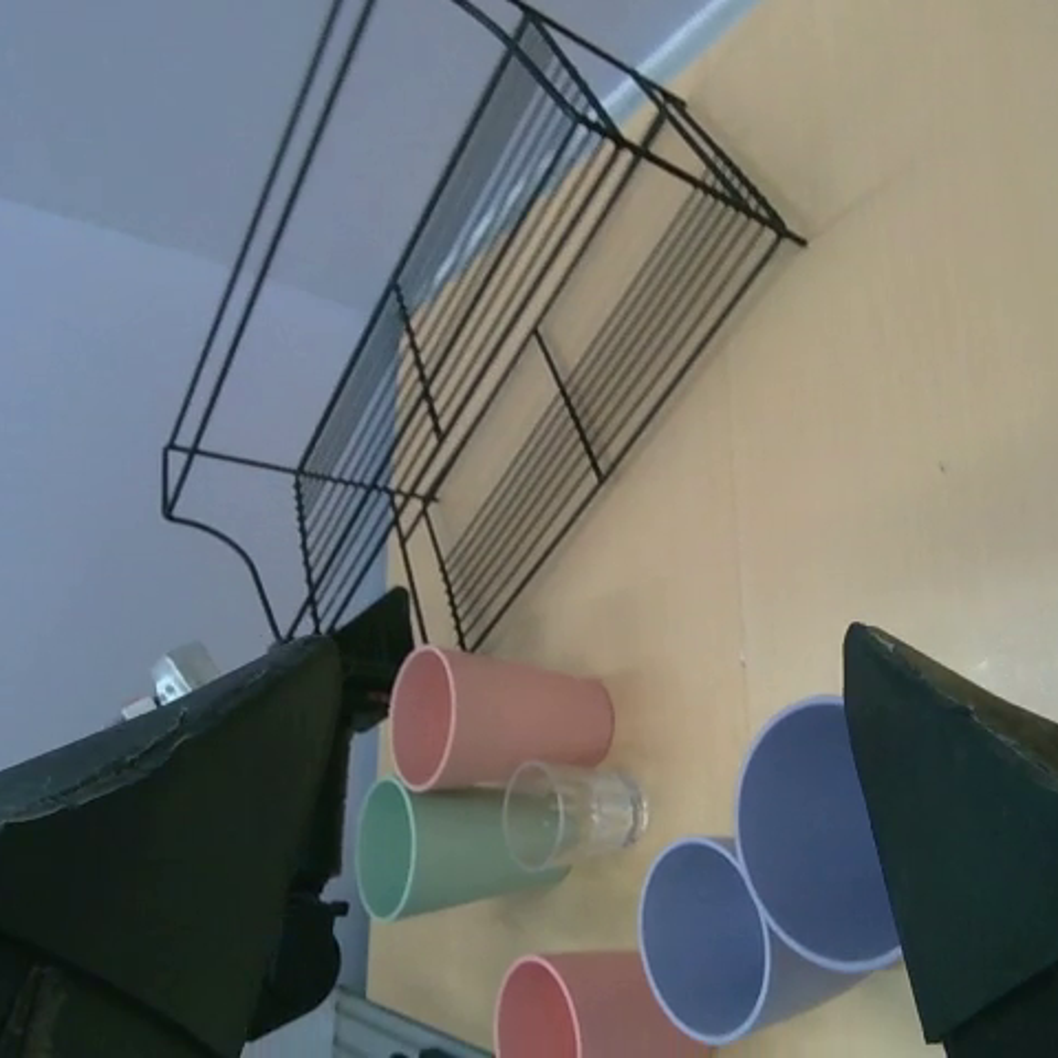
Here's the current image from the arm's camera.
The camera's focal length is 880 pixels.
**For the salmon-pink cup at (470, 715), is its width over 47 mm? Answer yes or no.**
Yes.

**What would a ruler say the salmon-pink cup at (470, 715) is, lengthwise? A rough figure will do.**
It measures roughly 143 mm.

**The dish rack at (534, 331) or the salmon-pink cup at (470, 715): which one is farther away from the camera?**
The dish rack.

